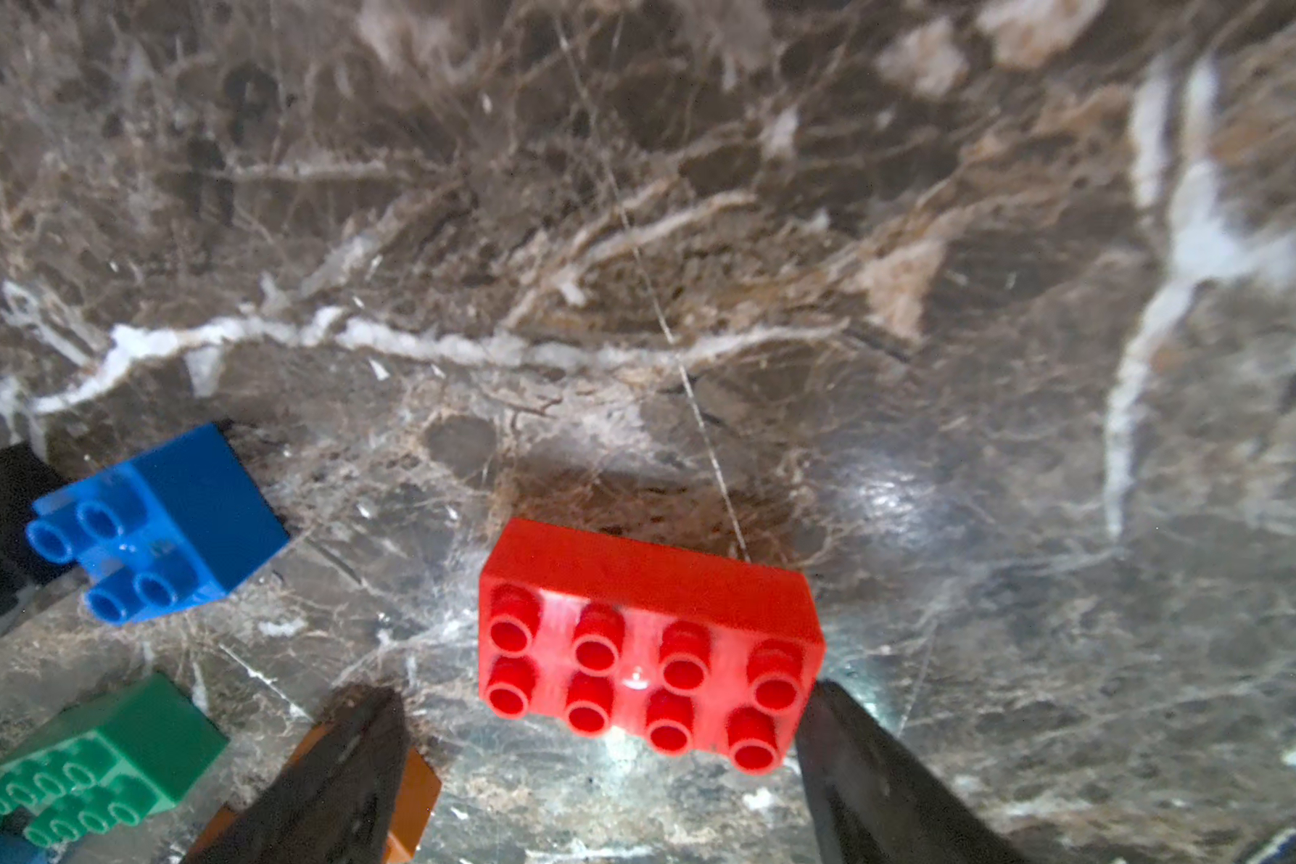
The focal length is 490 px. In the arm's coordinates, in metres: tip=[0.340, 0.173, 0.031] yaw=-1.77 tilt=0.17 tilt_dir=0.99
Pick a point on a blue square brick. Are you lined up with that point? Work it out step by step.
Blue square brick: pixel (168, 527)
Where the gripper would land: (608, 710)
Error right in the picture ~ -0.091 m
Error up in the picture ~ 0.027 m
Picture right, in the arm's axes = (cos(yaw), sin(yaw)) = (cos(-1.77), sin(-1.77)) = (-0.198, -0.980)
Picture up, in the arm's axes = (-sin(yaw), cos(yaw)) = (0.980, -0.198)
Move = error right * picture right + error up * picture up = -0.091 * (-0.198, -0.980) + 0.027 * (0.980, -0.198) = (0.044, 0.084) m
Goal = tip + move = (0.340, 0.173) + (0.044, 0.084) = (0.384, 0.257) m
Length of the move = sqrt(0.044**2 + 0.084**2) = 0.095 m
Lined up (within 0.02 m)? 0.095 >= 0.02, so no
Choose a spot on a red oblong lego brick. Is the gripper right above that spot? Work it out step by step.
Red oblong lego brick: pixel (715, 614)
Where the gripper would land: (608, 710)
Error right in the picture ~ 0.019 m
Error up in the picture ~ 0.023 m
Picture right, in the arm's axes = (cos(yaw), sin(yaw)) = (cos(-1.77), sin(-1.77)) = (-0.198, -0.980)
Picture up, in the arm's axes = (-sin(yaw), cos(yaw)) = (0.980, -0.198)
Move = error right * picture right + error up * picture up = 0.019 * (-0.198, -0.980) + 0.023 * (0.980, -0.198) = (0.019, -0.023) m
Goal = tip + move = (0.340, 0.173) + (0.019, -0.023) = (0.359, 0.150) m
Length of the move = sqrt(0.019**2 + (-0.023)**2) = 0.030 m
Lined up (within 0.02 m)? 0.030 >= 0.02, so no
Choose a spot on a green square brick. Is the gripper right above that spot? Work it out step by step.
Green square brick: pixel (110, 763)
Where the gripper would land: (608, 710)
Error right in the picture ~ -0.143 m
Error up in the picture ~ -0.052 m
Picture right, in the arm's axes = (cos(yaw), sin(yaw)) = (cos(-1.77), sin(-1.77)) = (-0.198, -0.980)
Picture up, in the arm's axes = (-sin(yaw), cos(yaw)) = (0.980, -0.198)
Move = error right * picture right + error up * picture up = -0.143 * (-0.198, -0.980) + (-0.052) * (0.980, -0.198) = (-0.023, 0.150) m
Goal = tip + move = (0.340, 0.173) + (-0.023, 0.150) = (0.317, 0.323) m
Length of the move = sqrt((-0.023)**2 + 0.150**2) = 0.152 m
Lined up (within 0.02 m)? 0.152 >= 0.02, so no
